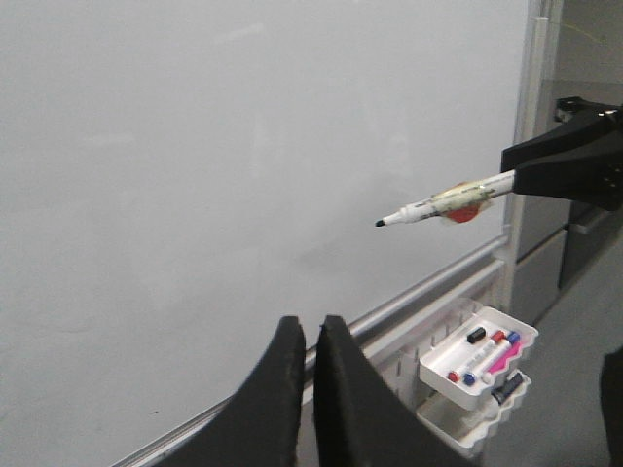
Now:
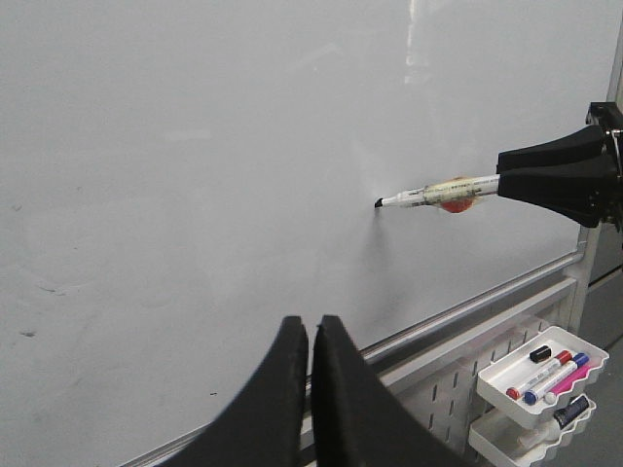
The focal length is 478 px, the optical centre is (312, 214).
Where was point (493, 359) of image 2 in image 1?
[432, 344]
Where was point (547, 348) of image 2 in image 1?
[482, 329]
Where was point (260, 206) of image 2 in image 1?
[194, 212]
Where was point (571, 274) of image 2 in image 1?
[500, 256]
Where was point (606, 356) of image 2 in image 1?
[536, 332]
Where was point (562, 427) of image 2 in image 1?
[500, 404]
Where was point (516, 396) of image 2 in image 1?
[456, 379]
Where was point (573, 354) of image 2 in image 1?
[506, 333]
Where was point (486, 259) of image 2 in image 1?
[422, 249]
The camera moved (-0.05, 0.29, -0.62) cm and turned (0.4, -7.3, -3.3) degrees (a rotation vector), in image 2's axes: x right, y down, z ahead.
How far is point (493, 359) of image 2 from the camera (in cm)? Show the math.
In image 1: (432, 344)
Lens distortion: small
With the camera's turn undone = (432, 344) rotated by (-0.4, 7.3, 3.3) degrees = (491, 362)
Parallax in y = 362 - 359 = 3 px, too small to triangulate
Estimated depth ≈ 65.7 cm
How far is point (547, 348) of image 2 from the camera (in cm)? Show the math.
In image 1: (482, 329)
Lens distortion: small
With the camera's turn undone = (482, 329) rotated by (-0.4, 7.3, 3.3) degrees = (547, 351)
Parallax in y = 351 - 348 = 3 px, too small to triangulate
Estimated depth ≈ 70.7 cm
